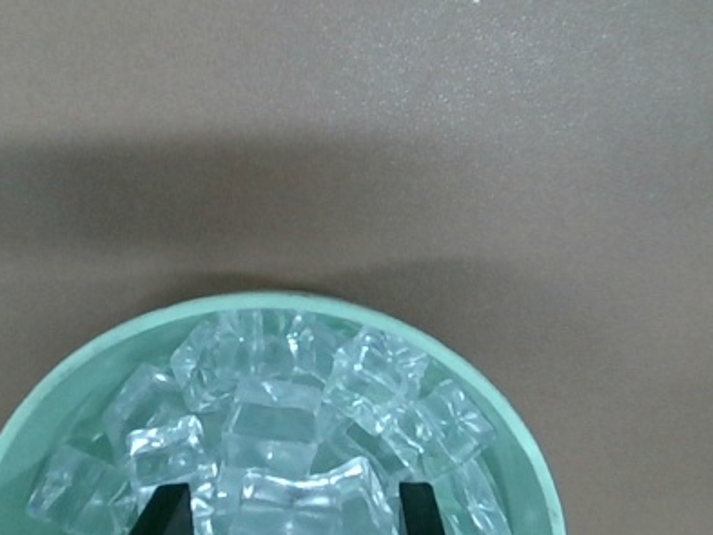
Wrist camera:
At what distance from the camera does the point at x=463, y=267 appear? I need it in cm. Leave out the unit. -> 20.0
What's the depth to the point at x=293, y=58? I need it in cm. Leave out the unit. -> 18.7
i need the depth for the point at x=31, y=38
I need it in cm. Leave out the unit. -> 18.4
What's the camera depth reading for the point at x=563, y=320? I need it in cm. Leave out the unit. -> 20.4
The point at x=176, y=425 — depth? I need it in cm. Leave out the unit. -> 17.7
